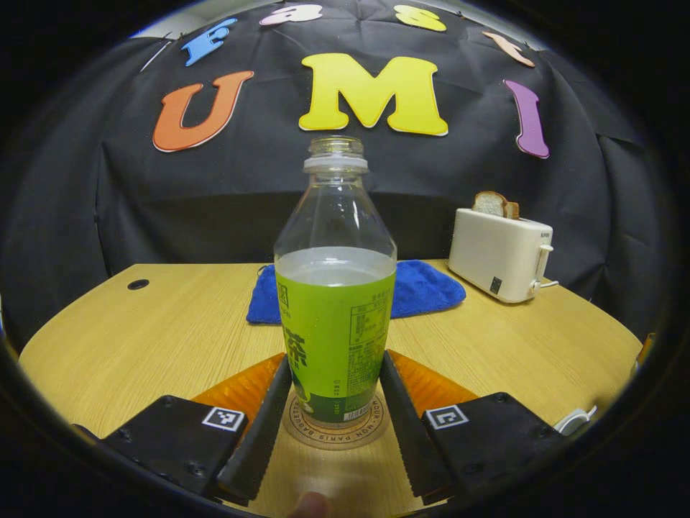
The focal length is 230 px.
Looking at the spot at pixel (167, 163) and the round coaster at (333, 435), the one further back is the spot at pixel (167, 163).
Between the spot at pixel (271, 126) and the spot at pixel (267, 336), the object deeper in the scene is the spot at pixel (271, 126).
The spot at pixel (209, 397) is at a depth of 7.6 cm.
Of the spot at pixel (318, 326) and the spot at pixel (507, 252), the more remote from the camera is the spot at pixel (507, 252).
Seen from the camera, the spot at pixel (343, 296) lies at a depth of 8.7 cm.
